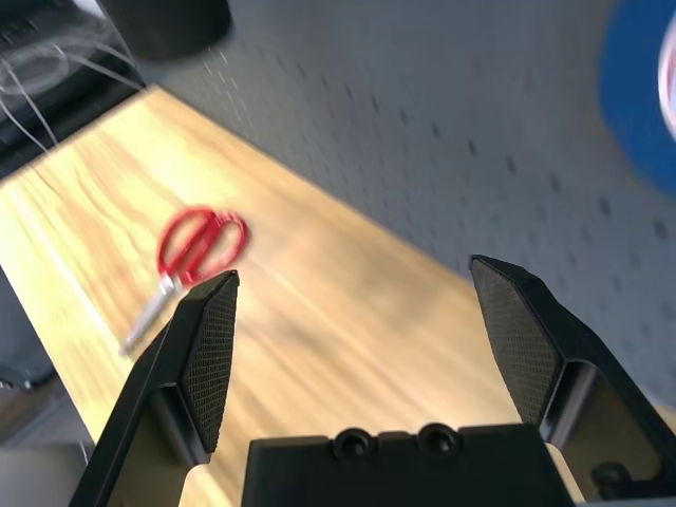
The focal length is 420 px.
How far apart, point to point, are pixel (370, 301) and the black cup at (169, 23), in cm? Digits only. 23.4
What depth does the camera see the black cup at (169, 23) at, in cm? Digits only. 19.7
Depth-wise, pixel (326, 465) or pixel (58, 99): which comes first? pixel (326, 465)
